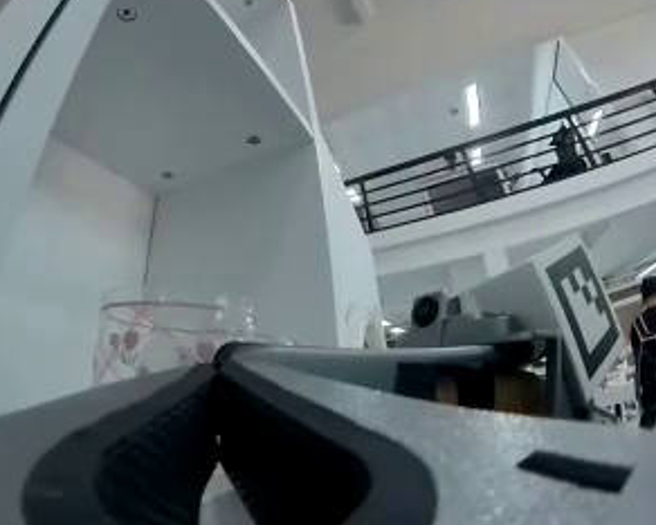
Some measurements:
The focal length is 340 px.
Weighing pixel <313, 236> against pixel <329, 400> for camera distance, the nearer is pixel <329, 400>.
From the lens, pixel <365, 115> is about 5.41 meters away.
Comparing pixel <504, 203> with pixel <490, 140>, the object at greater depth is pixel <490, 140>.
